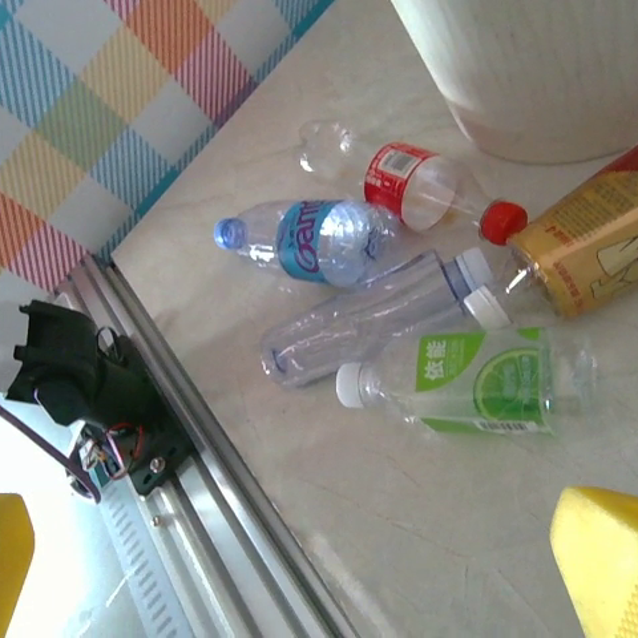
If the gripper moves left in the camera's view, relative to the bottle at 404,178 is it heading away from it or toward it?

Away from it

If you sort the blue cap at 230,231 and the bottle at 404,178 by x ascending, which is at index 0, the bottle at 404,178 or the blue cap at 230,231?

The blue cap

